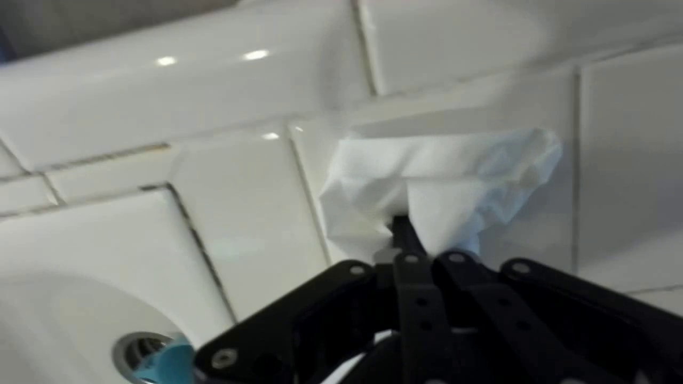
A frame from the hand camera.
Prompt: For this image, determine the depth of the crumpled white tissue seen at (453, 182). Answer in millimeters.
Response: Looks like 151 millimeters.

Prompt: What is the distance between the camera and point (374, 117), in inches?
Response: Maybe 6.0 inches.

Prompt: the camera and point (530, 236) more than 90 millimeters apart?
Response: yes

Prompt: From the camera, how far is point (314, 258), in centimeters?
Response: Somewhere near 18.4 centimeters.

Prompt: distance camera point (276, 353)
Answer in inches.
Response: Depth: 3.5 inches.

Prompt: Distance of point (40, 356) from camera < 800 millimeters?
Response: yes

